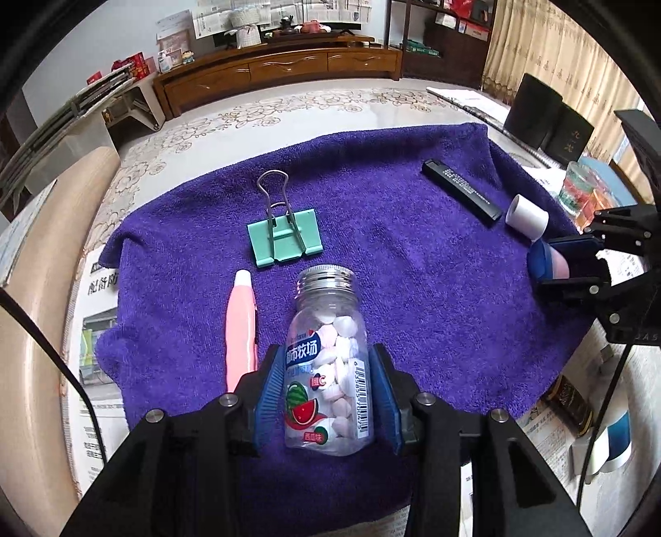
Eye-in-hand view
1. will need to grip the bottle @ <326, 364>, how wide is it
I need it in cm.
~3.3 centimeters
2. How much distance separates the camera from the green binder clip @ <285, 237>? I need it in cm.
~14.6 centimeters
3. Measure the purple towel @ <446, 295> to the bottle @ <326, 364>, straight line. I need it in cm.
~9.0 centimeters
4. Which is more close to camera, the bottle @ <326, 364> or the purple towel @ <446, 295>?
the bottle
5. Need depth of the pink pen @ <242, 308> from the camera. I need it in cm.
~12.6 centimeters
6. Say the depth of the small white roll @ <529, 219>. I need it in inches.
~5.7 inches
